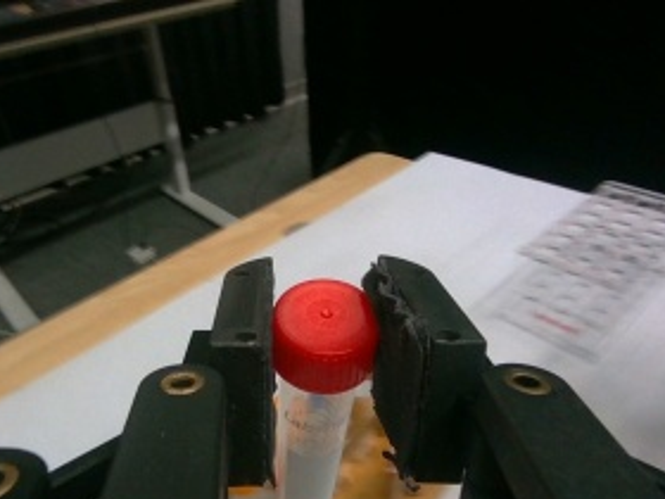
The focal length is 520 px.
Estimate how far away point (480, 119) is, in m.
1.234
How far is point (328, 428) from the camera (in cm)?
10.6
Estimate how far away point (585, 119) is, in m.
1.009
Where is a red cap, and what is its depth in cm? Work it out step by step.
Position in the image: (321, 319)
Endpoints: (325, 281), (325, 393)
Apparent size = 393 − 281 = 112 px
True size ≈ 2.1 cm
Depth = focal length × true size ÷ apparent size = 520 × 2.1 ÷ 112 = 9.8 cm
